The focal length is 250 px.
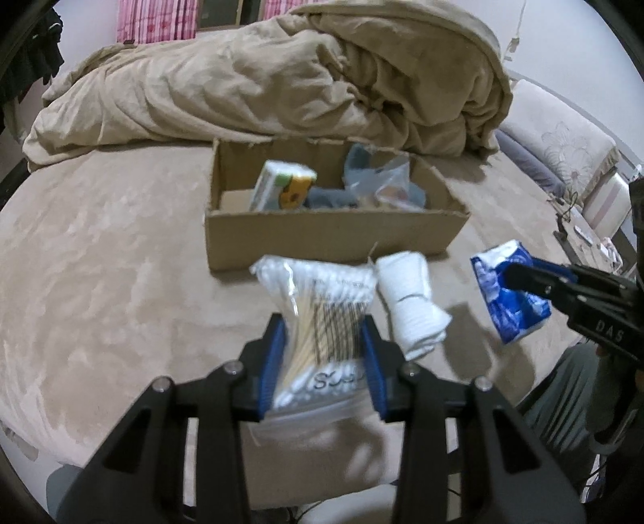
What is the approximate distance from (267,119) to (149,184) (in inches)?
8.17

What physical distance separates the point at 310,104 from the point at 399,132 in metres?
0.187

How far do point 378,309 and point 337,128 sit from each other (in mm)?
318

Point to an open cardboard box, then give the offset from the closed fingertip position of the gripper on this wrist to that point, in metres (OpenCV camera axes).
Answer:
(322, 234), offset (0.002, -0.055, 0.056)

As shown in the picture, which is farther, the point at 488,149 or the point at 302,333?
the point at 488,149

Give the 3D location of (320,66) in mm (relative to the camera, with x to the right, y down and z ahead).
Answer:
(-1, -313, 309)

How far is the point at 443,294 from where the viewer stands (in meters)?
0.233

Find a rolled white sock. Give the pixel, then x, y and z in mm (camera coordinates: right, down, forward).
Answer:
[411,306], at (71, 36, 183)

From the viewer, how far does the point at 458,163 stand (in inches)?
21.11

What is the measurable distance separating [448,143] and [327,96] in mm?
332

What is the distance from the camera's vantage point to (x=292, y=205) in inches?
8.12

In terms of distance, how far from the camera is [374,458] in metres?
0.133

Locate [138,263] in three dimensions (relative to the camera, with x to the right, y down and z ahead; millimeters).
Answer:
(-166, 2, 181)

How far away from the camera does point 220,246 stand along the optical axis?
0.169 meters

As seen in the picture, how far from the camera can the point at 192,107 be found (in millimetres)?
306

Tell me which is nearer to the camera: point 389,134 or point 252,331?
point 252,331

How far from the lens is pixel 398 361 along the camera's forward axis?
0.083m

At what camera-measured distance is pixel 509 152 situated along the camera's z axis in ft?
2.803
